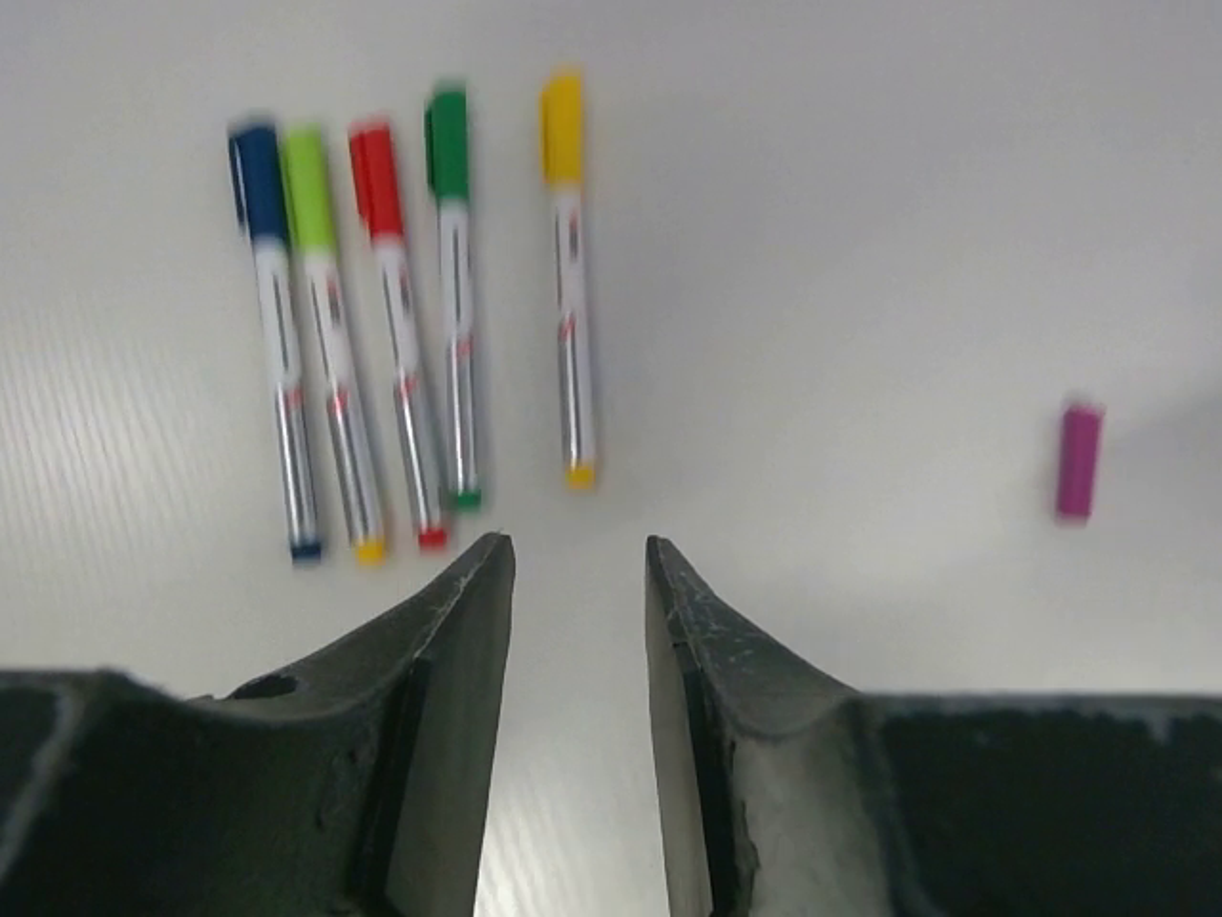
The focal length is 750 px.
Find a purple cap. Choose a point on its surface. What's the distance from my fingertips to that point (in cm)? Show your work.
Where the fingertips would meet: at (615, 558), depth ≈ 14.9 cm
Purple cap: at (1079, 461), depth ≈ 27.0 cm
Ahead = object depth − fingertip depth = 27.0 − 14.9 = 12.1 cm
Right of the fingertips ≈ 17.0 cm
Down from the fingertips ≈ -2.0 cm
Straight-line distance = √(ahead² + right² + down²) = √(12.1² + 17.0² + (-2.0)²) = 21.0 cm
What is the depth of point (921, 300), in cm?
27.2
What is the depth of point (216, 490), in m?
0.233
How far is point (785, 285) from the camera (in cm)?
26.5
